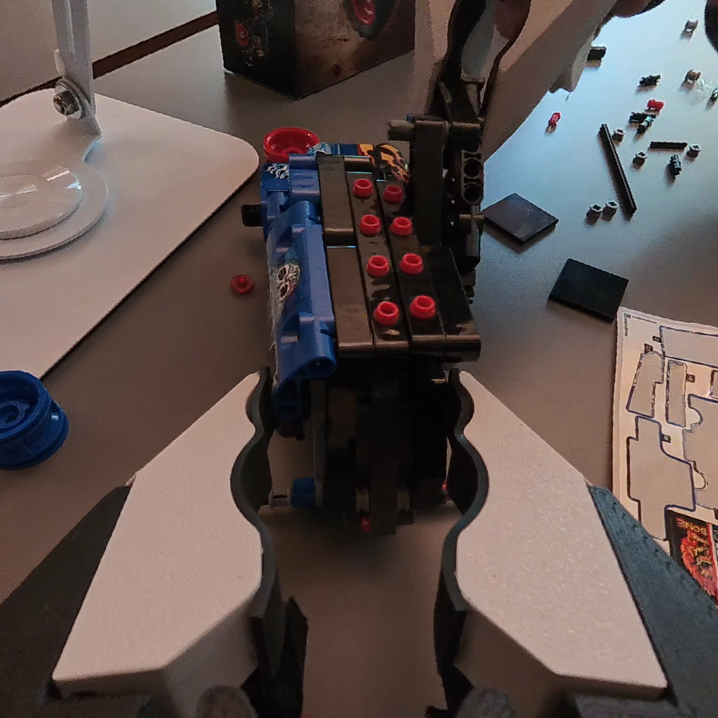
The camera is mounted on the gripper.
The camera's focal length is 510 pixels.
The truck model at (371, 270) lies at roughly thirteen centimetres from the camera.
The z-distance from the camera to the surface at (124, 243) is twenty-six centimetres.
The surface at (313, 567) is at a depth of sixteen centimetres.
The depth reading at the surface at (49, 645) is six centimetres.
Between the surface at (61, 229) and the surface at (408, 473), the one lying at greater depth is the surface at (61, 229).
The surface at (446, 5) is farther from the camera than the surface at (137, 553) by eleven centimetres.
